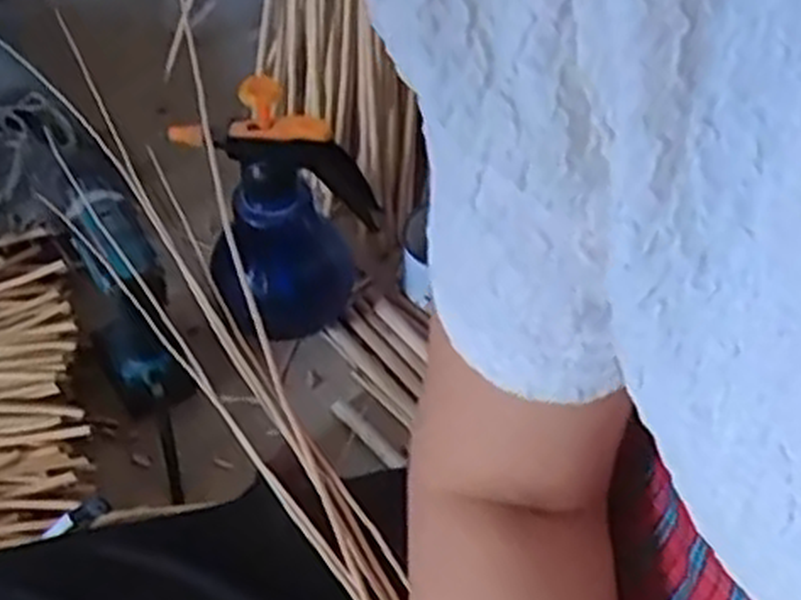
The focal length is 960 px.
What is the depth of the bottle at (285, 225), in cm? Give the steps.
Endpoints: (275, 81), (271, 340)
Actual size ≈ 23.7 cm
Size in pixels = √((275 - 271)² + (340 - 81)²) = 259 px
Distance = focal length × actual size / size in pixels = 960 × 23.7 / 259 = 87.8 cm
